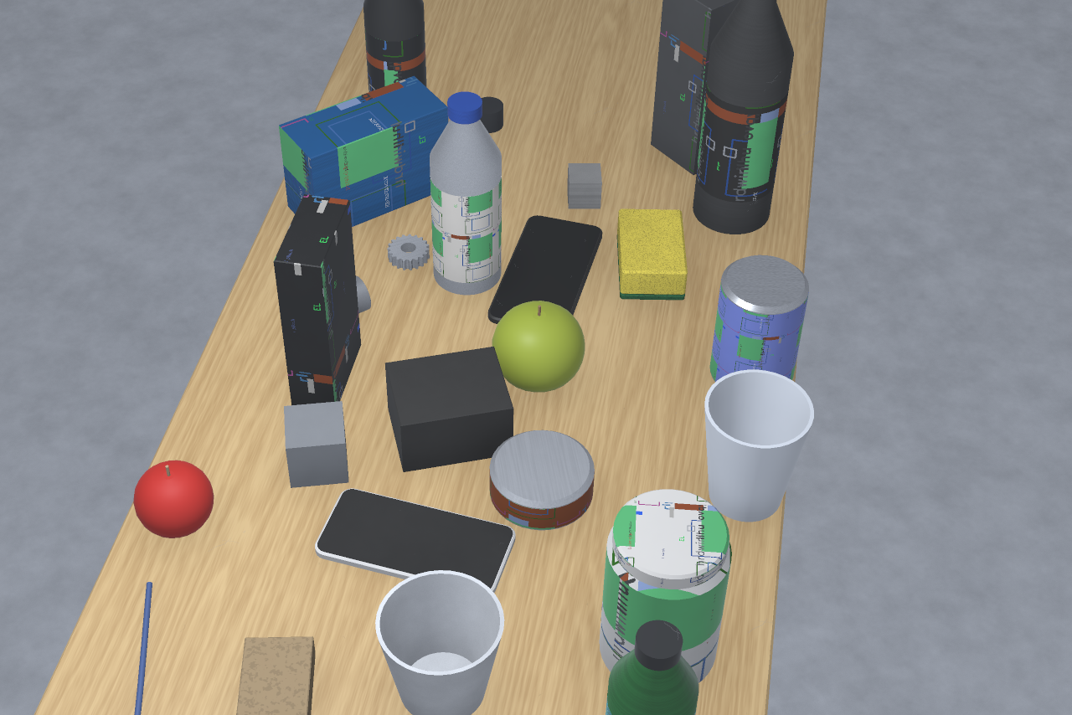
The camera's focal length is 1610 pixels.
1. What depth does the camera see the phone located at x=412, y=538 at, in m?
1.28 metres.
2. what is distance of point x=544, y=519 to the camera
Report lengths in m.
1.29 metres.
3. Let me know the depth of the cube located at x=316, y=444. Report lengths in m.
1.30 metres.
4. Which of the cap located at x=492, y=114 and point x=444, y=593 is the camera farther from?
The cap located at x=492, y=114.
